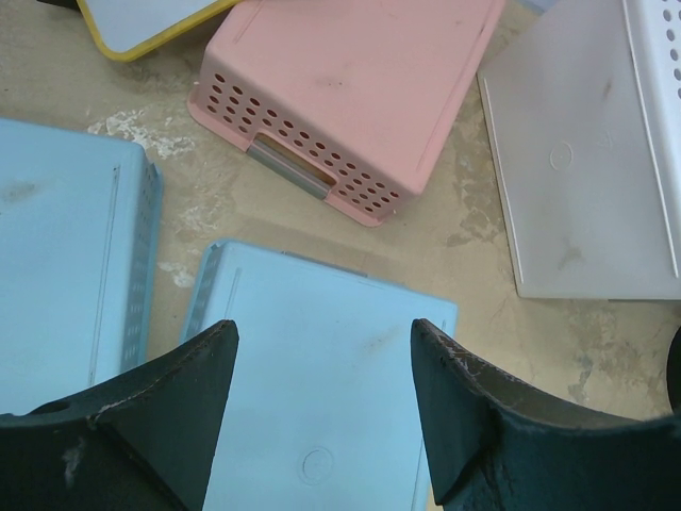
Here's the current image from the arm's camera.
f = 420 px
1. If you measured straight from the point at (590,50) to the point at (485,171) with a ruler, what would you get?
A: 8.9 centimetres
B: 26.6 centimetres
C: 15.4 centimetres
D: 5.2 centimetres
C
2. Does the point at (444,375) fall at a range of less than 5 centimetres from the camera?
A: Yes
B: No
B
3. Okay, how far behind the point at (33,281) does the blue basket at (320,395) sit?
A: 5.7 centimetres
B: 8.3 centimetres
A
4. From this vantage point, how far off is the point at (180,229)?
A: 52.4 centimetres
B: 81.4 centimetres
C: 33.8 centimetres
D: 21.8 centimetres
C
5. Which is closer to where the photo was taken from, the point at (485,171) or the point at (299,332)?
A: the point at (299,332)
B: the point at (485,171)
A
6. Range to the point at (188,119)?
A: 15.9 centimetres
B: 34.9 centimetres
B
